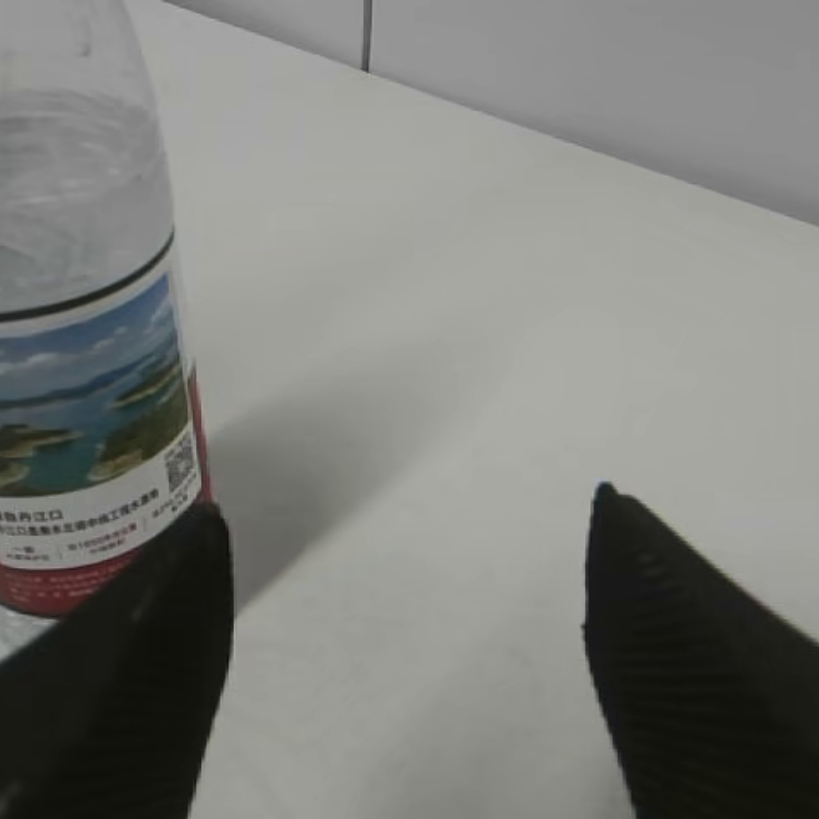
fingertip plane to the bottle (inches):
1.8
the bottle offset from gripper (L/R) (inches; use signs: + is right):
-2.7
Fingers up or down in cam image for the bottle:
up
